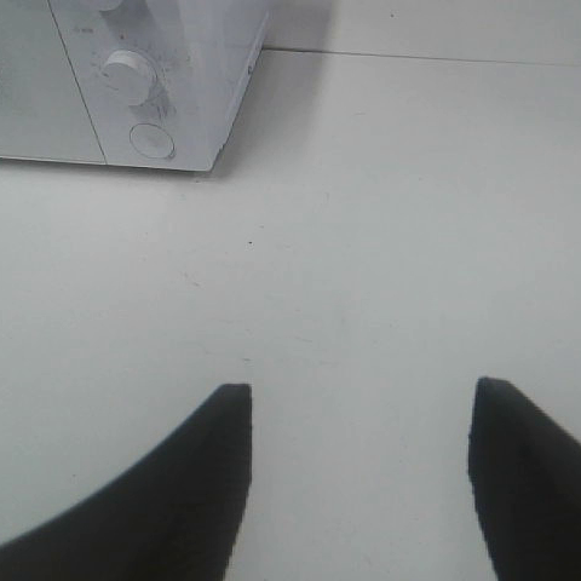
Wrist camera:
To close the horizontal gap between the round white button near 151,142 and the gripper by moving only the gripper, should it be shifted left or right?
Left.
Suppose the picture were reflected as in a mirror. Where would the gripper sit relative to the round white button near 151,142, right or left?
Left.
